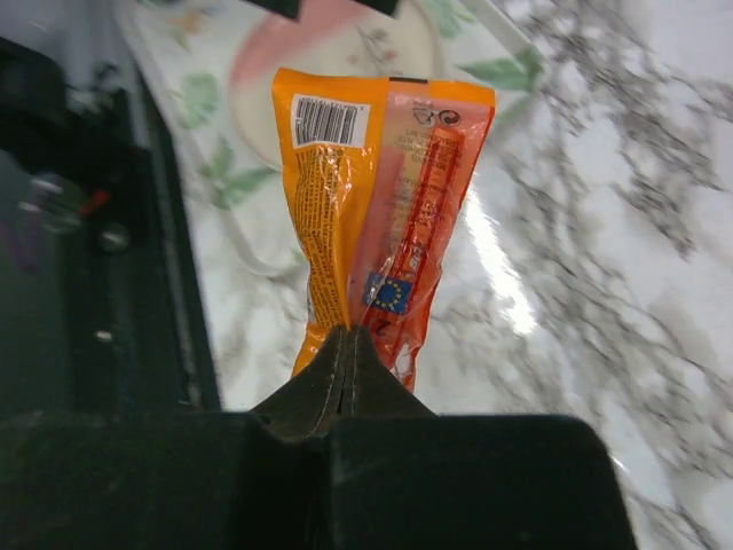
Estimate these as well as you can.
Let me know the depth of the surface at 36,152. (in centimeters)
39.4 centimeters

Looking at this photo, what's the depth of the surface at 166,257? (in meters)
0.444 meters

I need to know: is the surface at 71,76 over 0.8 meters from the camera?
no

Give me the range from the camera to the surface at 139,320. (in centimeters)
43.3 centimeters

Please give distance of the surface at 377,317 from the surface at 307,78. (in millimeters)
81 millimeters

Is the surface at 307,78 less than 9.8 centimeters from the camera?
no

